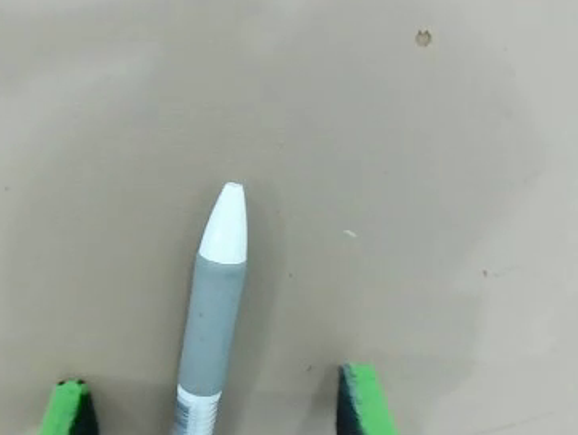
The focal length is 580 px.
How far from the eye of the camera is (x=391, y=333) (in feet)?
0.487

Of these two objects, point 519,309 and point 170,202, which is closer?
point 170,202

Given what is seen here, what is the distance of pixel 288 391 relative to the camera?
14.8 cm

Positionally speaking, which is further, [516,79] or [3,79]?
[516,79]

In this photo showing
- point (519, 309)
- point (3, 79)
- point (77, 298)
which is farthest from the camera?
point (519, 309)

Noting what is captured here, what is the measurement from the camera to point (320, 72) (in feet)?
0.397

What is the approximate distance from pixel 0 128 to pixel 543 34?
0.126 meters

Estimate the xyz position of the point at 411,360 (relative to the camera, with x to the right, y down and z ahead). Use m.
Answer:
(0.034, 0.038, 0.153)

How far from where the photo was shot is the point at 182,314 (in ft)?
0.441

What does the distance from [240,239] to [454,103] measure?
0.191 feet

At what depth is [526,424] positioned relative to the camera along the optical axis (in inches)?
6.82

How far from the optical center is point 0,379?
13.1 cm

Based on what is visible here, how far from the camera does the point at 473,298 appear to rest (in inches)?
5.89

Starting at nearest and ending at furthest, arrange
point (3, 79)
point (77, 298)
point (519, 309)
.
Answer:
point (3, 79) → point (77, 298) → point (519, 309)

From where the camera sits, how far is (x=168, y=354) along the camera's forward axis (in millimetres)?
138

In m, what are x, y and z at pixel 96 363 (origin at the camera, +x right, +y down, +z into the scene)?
(-0.047, 0.036, 0.135)

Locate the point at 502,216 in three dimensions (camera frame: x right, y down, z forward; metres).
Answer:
(0.055, -0.001, 0.143)

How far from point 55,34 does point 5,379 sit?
8.6cm

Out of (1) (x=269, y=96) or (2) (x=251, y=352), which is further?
(2) (x=251, y=352)

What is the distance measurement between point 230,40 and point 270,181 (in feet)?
0.104

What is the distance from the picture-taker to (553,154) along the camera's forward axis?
0.139 meters

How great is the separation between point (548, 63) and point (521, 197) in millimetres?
35

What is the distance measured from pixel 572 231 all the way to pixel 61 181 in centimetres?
13.2
